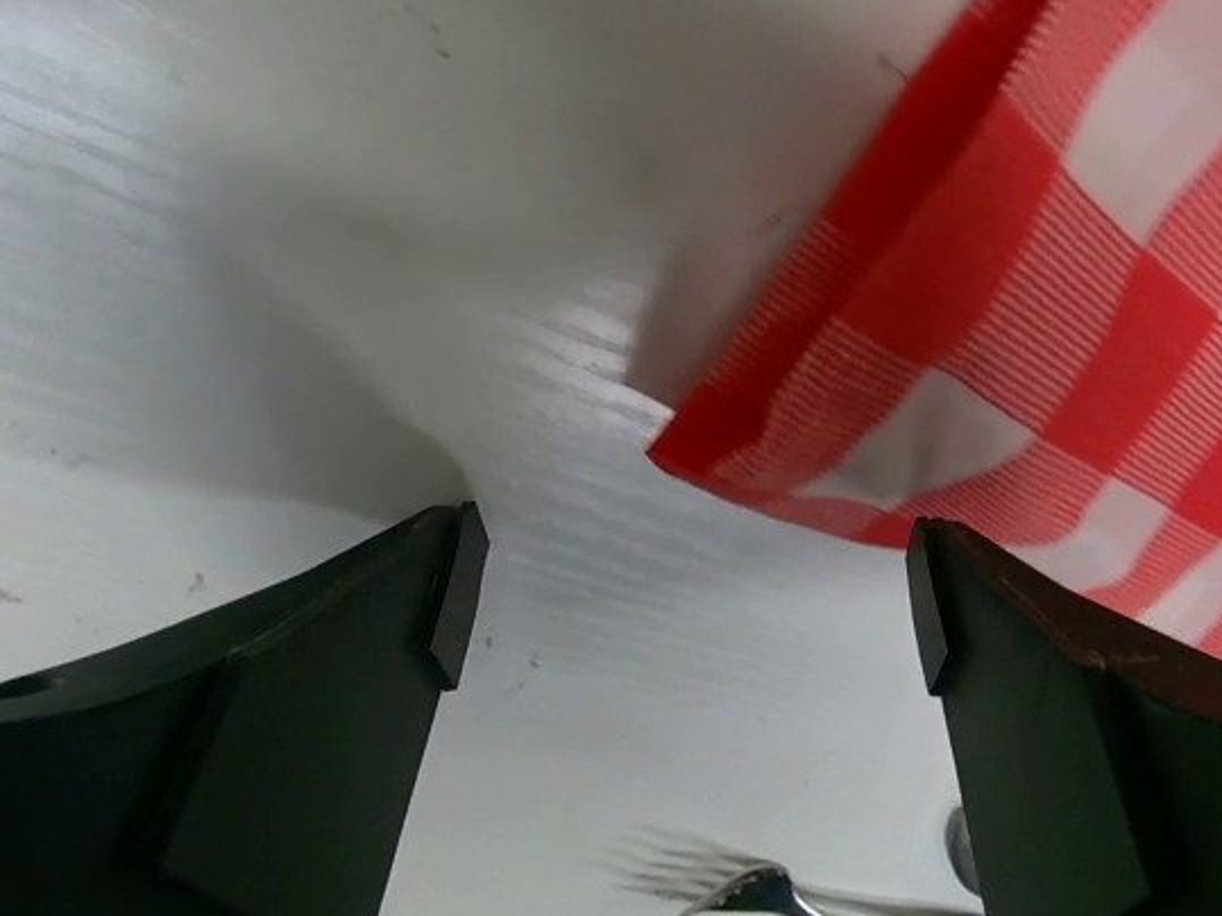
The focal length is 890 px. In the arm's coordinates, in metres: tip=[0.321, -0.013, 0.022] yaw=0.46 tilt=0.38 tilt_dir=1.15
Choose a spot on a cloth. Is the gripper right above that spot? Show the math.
Cloth: at (1112, 314)
Spot straight below the gripper: (671, 488)
Offset right in the image ≈ 0.068 m
Offset up in the image ≈ 0.034 m
Image right, in the arm's axes = (cos(yaw), sin(yaw)) = (cos(0.46), sin(0.46)) = (0.896, 0.444)
Image up, in the arm's axes = (-sin(yaw), cos(yaw)) = (-0.444, 0.896)
Move = offset right * image right + offset up * image up = 0.068 * (0.896, 0.444) + 0.034 * (-0.444, 0.896) = (0.046, 0.061) m
Goal = tip + move = (0.321, -0.013) + (0.046, 0.061) = (0.367, 0.048) m
Distance to move = sqrt(0.046^2 + 0.061^2) = 0.076 m
Lined up (within 0.02 m)? 0.076 >= 0.02, so no
